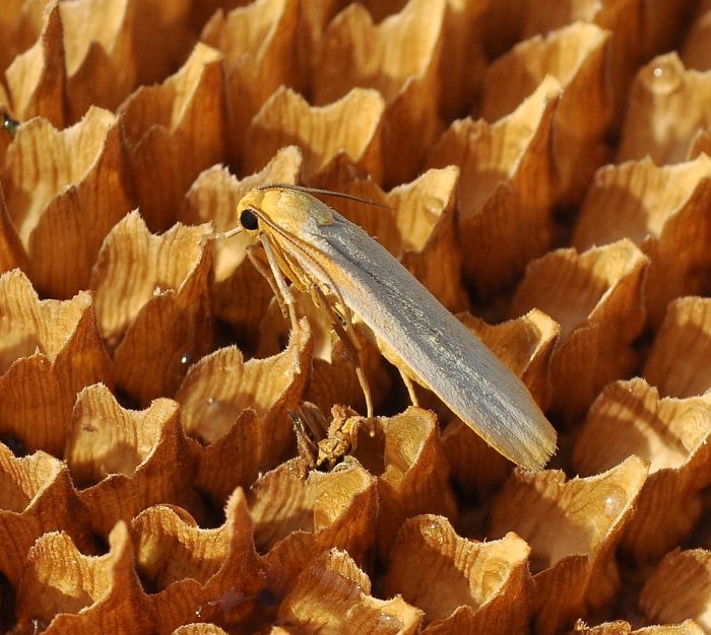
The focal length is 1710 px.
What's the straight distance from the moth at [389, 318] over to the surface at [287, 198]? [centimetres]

0.7

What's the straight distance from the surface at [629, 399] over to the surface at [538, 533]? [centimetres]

0.7

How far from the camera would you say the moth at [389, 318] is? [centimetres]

7.3

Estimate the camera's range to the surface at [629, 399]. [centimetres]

7.1

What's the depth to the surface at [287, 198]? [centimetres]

7.4

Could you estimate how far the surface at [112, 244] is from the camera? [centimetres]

7.0

